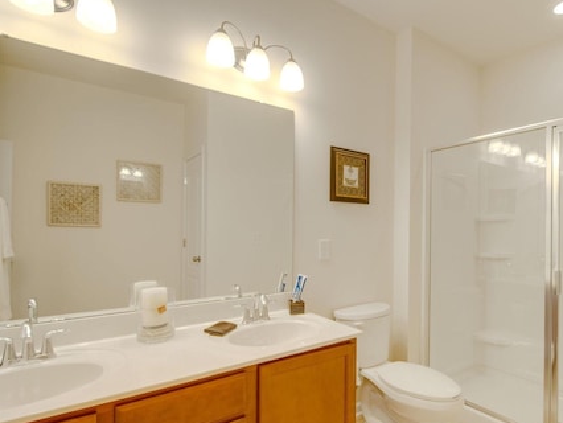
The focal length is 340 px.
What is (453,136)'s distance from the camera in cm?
266

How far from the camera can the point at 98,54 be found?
4.91 feet

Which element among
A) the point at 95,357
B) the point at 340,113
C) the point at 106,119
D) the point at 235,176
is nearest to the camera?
the point at 95,357

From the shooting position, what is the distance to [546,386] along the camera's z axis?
5.73ft

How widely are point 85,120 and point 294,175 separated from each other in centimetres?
99

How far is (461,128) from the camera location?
2727 millimetres

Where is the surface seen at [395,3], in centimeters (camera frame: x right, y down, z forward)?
(74, -132, 217)

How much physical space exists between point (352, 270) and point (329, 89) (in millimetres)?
1155

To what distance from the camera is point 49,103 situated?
1402 millimetres

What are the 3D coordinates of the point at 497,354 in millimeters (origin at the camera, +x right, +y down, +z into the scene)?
(1710, 1131, 2434)

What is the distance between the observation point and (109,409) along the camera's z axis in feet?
3.10

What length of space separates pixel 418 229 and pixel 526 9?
5.20ft

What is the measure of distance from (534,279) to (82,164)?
2.74m

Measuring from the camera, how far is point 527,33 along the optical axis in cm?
238

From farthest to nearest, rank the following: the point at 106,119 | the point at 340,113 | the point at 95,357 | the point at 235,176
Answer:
the point at 340,113 > the point at 235,176 > the point at 106,119 > the point at 95,357

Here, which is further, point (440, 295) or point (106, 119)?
point (440, 295)

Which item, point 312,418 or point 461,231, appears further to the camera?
point 461,231

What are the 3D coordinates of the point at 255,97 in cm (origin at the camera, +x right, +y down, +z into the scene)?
(-12, -60, 187)

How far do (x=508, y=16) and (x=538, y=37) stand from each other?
43 cm

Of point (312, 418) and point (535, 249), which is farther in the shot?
point (535, 249)

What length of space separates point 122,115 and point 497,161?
2444 millimetres

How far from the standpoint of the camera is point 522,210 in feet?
7.61

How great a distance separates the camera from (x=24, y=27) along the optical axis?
138cm
